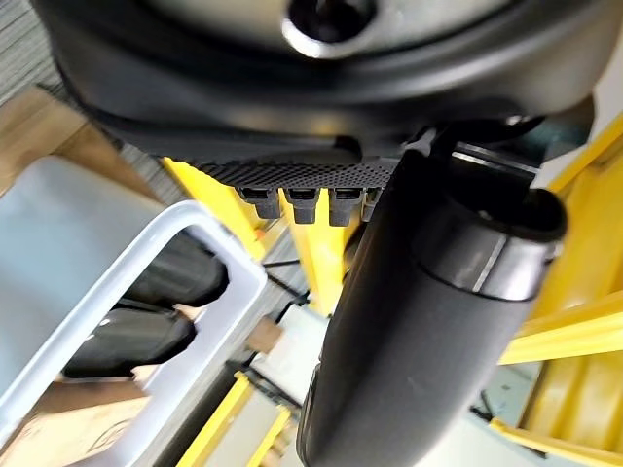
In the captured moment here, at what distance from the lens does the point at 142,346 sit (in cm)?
59.1

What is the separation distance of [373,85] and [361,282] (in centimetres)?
4.4

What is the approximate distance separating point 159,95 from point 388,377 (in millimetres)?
78

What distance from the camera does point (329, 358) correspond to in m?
0.089

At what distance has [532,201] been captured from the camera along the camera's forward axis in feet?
0.198

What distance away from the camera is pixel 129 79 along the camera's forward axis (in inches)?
1.92

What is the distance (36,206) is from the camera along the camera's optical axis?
1.483ft

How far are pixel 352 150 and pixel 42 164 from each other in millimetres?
646

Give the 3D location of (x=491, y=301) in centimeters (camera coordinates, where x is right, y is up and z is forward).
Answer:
(3.4, -1.2, 6.1)

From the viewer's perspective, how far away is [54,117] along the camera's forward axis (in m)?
0.523

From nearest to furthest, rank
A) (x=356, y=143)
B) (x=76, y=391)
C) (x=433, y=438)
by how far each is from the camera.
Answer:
(x=356, y=143), (x=433, y=438), (x=76, y=391)

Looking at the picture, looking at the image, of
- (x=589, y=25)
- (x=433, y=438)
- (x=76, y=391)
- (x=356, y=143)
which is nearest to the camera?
(x=589, y=25)

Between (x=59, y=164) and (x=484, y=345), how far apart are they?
64.5 centimetres

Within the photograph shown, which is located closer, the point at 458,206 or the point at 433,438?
the point at 458,206

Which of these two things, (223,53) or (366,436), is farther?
(366,436)

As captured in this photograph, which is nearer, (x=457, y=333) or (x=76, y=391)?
(x=457, y=333)

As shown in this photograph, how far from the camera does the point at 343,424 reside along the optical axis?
0.087m

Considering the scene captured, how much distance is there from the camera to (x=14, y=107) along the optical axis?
537 millimetres

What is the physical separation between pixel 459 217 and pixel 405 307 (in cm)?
2.3

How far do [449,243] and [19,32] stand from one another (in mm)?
841

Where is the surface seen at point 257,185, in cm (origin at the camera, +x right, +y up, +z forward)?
(-2.3, 2.0, 9.7)

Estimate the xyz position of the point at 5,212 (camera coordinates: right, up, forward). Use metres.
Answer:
(-0.510, 0.051, 0.459)

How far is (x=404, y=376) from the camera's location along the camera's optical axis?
73mm
